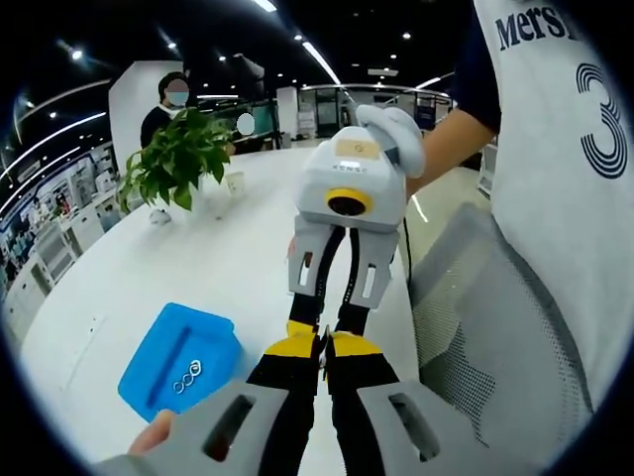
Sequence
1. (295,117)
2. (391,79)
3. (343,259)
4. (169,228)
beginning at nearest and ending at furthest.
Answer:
(343,259)
(169,228)
(391,79)
(295,117)

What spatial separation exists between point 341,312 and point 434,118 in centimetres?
636.7

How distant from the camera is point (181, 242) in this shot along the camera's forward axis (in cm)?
47.5

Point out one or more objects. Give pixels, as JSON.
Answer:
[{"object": "white shirt", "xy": [554, 149]}, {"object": "container", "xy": [158, 369]}]

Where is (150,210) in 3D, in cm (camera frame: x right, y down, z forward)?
(-78.9, -13.4, 72.1)

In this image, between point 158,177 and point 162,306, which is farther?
point 158,177

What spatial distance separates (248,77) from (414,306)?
2.030m

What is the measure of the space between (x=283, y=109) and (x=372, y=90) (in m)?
2.876

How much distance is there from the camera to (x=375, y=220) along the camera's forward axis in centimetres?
13.7

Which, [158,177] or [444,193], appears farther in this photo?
[444,193]

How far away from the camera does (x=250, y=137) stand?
155.3cm

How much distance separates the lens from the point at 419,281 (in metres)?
0.316

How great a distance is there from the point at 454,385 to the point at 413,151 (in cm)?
25.9

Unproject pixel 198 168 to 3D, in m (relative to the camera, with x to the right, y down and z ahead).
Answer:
(-0.347, -0.203, 0.495)

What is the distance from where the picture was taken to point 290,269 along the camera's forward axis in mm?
167

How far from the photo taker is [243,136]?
1.630 meters

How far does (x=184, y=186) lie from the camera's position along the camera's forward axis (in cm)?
46.1

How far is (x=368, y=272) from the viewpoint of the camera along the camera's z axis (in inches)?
6.14
